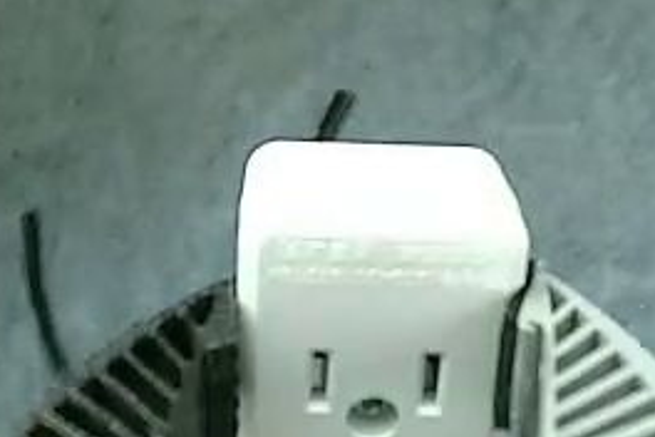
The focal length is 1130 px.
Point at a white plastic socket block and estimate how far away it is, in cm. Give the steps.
Location: (363, 371)
Endpoints: (245, 373), (495, 383)
Size in pixels = √((495 - 245)² + (383 - 373)²) = 250 px
Physical size ≈ 2.8 cm
Depth = focal length × physical size / size in pixels = 1130 × 2.8 / 250 = 12.7 cm
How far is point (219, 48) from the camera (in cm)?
33.7
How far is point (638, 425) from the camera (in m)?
0.10
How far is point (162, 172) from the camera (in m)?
0.34
